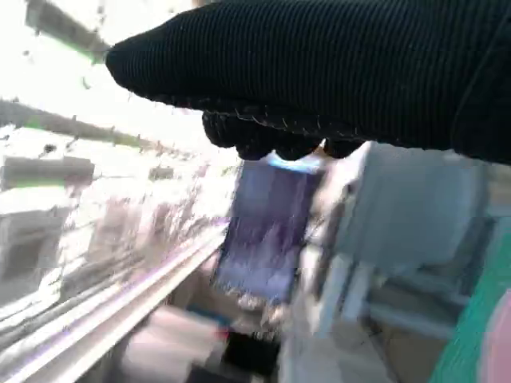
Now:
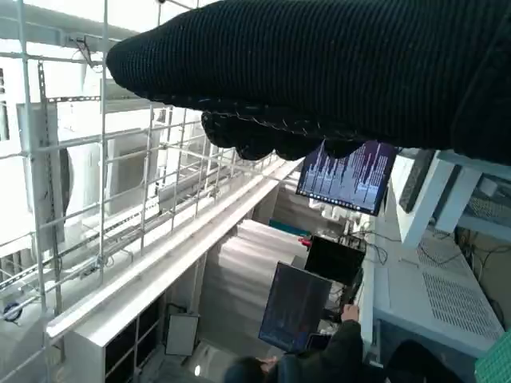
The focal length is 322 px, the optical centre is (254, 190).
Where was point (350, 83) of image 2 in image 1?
on the gripper
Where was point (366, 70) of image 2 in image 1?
on the gripper
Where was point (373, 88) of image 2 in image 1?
on the gripper
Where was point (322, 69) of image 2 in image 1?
on the gripper
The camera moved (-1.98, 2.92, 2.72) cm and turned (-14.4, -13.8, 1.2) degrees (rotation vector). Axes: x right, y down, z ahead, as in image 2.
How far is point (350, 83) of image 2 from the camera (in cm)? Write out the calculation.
Match in image 1: it moves with the camera, so can't triangulate
Depth ≈ 6.1 cm
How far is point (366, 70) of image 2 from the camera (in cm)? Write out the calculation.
Match in image 1: it moves with the camera, so can't triangulate
Depth ≈ 6.0 cm
